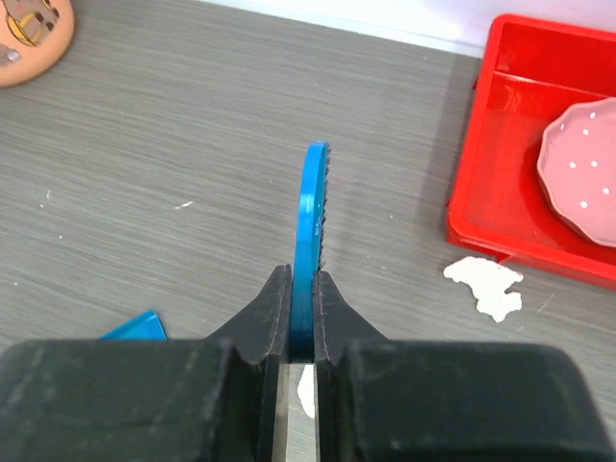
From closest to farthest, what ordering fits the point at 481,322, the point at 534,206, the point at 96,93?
1. the point at 481,322
2. the point at 534,206
3. the point at 96,93

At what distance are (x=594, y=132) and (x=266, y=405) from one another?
0.542 meters

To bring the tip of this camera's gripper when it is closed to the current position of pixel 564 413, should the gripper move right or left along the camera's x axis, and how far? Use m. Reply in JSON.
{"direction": "right", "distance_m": 0.024}

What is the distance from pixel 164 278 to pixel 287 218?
0.525ft

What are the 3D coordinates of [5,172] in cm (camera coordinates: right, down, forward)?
(-40.9, -7.8, 50.2)

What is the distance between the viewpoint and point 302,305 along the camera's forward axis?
0.425 ft

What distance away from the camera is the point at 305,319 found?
127 mm

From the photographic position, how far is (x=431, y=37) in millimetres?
534

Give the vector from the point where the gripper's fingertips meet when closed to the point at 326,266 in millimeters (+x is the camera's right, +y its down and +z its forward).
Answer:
(23, 23, 282)

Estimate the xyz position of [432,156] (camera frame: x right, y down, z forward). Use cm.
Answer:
(15.4, -9.2, 46.9)

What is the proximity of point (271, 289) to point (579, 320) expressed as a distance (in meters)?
0.413

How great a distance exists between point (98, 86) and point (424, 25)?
0.477 meters

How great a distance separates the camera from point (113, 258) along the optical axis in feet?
1.480

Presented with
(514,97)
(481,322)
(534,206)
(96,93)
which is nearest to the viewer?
(481,322)

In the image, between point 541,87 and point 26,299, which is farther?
point 541,87

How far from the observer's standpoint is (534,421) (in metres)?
0.030

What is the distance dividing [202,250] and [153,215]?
0.082 metres

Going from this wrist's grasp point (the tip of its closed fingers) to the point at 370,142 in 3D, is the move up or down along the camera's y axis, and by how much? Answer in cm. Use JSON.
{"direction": "up", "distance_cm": 13.0}

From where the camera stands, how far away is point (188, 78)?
53.4 cm

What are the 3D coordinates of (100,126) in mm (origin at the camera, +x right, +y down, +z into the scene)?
(-289, -144, 517)

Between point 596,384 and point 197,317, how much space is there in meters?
0.417

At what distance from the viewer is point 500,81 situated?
1.639ft

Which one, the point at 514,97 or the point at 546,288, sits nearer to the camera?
the point at 546,288

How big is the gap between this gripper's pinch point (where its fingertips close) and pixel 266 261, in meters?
0.293

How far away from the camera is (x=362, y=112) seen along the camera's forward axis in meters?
0.497

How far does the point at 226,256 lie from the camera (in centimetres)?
44.3

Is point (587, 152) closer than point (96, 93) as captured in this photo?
Yes
